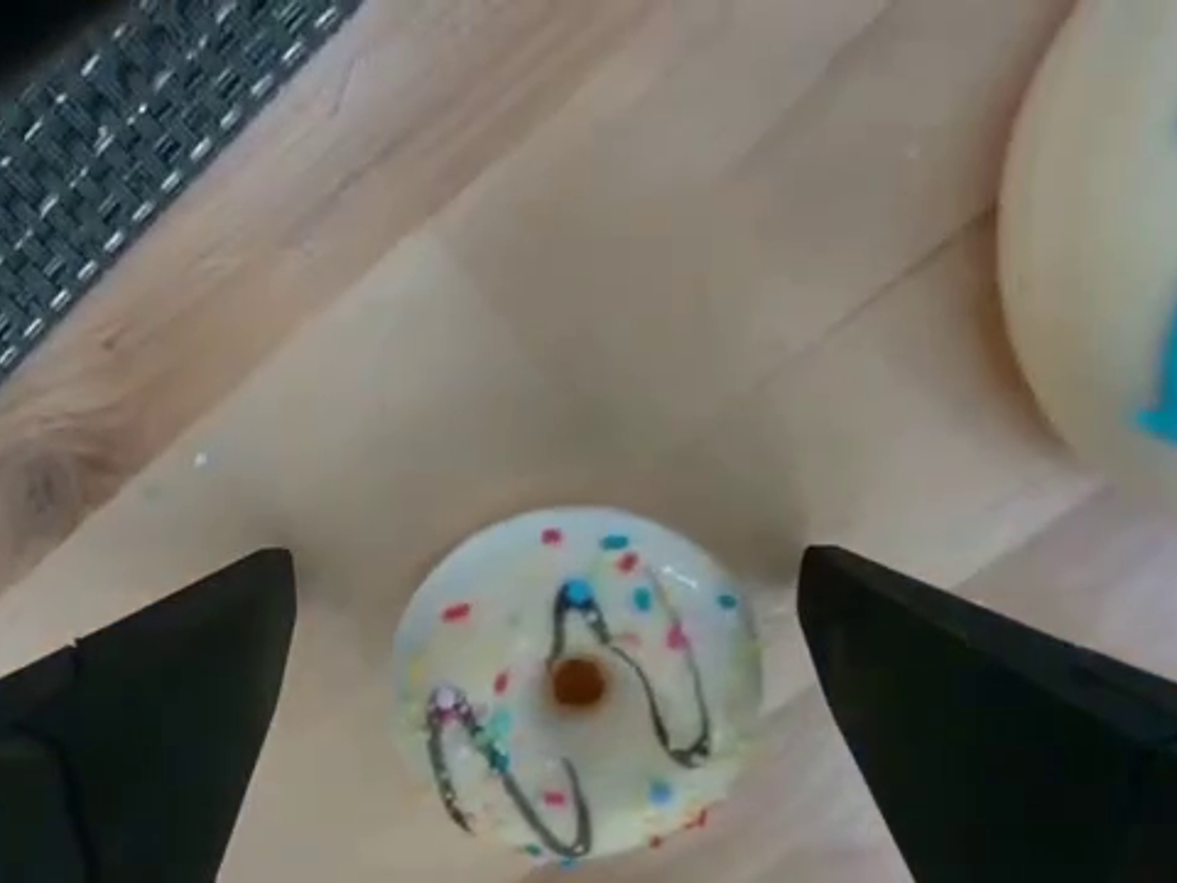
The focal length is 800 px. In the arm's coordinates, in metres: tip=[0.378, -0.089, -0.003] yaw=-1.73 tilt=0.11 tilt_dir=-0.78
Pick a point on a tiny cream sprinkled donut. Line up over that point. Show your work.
Tiny cream sprinkled donut: pixel (577, 688)
Where the gripper would land: (555, 588)
Offset right in the picture: about 0.001 m
Offset up in the picture: about -0.008 m
Picture right, in the arm's axes = (cos(yaw), sin(yaw)) = (cos(-1.73), sin(-1.73)) = (-0.159, -0.987)
Picture up, in the arm's axes = (-sin(yaw), cos(yaw)) = (0.987, -0.159)
Move = offset right * picture right + offset up * picture up = 0.001 * (-0.159, -0.987) + (-0.008) * (0.987, -0.159) = (-0.008, 0.000) m
New position = tip + move = (0.378, -0.089) + (-0.008, 0.000) = (0.370, -0.089) m
Distance to move = sqrt((-0.008)^2 + 0.000^2) = 0.008 m
Lined up before moving (within 0.02 m)? 0.008 < 0.02, so yes
